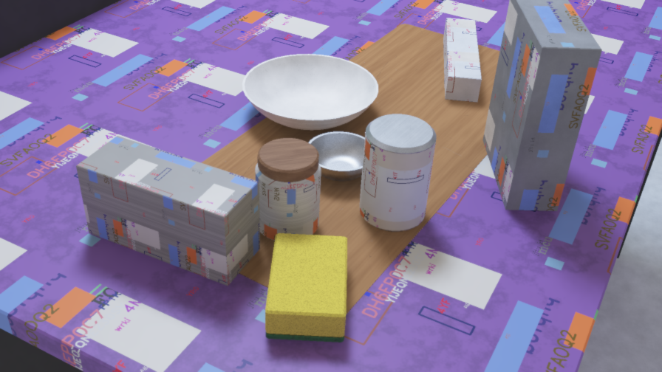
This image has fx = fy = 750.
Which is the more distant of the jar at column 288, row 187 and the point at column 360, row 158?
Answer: the point at column 360, row 158
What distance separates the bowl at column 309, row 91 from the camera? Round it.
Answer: 42 in
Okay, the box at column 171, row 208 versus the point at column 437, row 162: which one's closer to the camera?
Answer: the box at column 171, row 208
